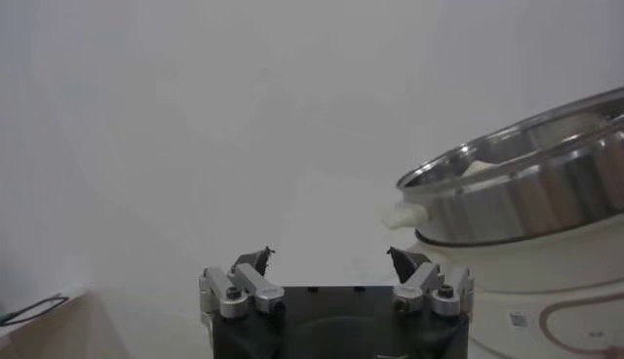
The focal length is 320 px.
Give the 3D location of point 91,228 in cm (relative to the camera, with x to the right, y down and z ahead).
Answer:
(-50.8, 10.9, 72.7)

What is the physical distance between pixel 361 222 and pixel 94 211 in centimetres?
60.8

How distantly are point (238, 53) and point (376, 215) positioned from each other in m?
0.469

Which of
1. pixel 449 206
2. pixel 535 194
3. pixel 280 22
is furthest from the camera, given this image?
pixel 280 22

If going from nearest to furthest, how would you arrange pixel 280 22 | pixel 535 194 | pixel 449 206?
pixel 535 194 < pixel 449 206 < pixel 280 22

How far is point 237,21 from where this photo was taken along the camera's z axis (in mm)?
688

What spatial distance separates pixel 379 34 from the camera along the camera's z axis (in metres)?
0.695

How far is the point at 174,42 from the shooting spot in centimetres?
69.1

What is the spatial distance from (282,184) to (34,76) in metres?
0.593

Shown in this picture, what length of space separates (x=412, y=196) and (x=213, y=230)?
498 mm

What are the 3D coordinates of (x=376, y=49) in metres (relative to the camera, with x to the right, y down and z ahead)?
(0.138, -0.286, 0.697)

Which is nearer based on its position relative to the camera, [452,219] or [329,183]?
[452,219]

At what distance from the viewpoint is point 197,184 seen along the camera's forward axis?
718 millimetres

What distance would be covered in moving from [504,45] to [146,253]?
929 mm

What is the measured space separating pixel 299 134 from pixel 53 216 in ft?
1.949

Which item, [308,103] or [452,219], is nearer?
[452,219]

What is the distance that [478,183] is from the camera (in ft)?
0.994

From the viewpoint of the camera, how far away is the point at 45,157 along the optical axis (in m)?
0.713

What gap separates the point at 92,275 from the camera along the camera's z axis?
0.738 meters

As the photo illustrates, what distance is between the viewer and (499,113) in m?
0.711

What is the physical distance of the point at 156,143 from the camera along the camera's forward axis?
709mm

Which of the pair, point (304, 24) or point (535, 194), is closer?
point (535, 194)

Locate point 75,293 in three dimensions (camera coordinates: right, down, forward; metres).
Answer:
(-0.539, 0.254, 0.720)
